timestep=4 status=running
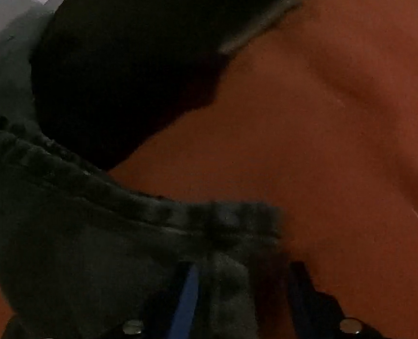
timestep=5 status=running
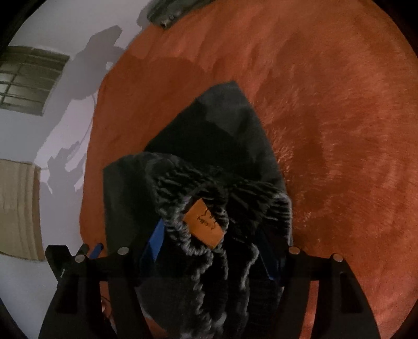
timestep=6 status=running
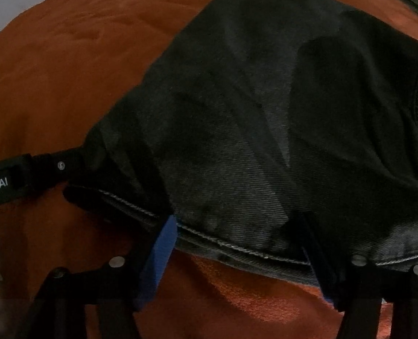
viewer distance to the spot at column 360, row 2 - 35.1 centimetres
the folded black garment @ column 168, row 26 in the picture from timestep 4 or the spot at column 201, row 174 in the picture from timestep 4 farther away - the folded black garment @ column 168, row 26 in the picture from timestep 4
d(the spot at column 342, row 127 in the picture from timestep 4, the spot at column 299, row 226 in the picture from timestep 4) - 5.8 centimetres
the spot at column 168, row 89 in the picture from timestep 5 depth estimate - 24.6 centimetres
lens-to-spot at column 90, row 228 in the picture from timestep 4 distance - 16.6 centimetres
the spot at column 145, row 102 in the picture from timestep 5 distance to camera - 29.8 centimetres
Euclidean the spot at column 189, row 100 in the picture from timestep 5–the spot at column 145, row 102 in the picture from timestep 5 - 15.1 centimetres
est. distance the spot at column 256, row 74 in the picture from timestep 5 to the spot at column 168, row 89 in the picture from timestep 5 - 16.2 centimetres
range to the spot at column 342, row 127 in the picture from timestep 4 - 14.7 centimetres
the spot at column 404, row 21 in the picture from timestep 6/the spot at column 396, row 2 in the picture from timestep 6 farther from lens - the spot at column 396, row 2 in the picture from timestep 6
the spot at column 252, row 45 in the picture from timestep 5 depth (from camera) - 15.3 centimetres
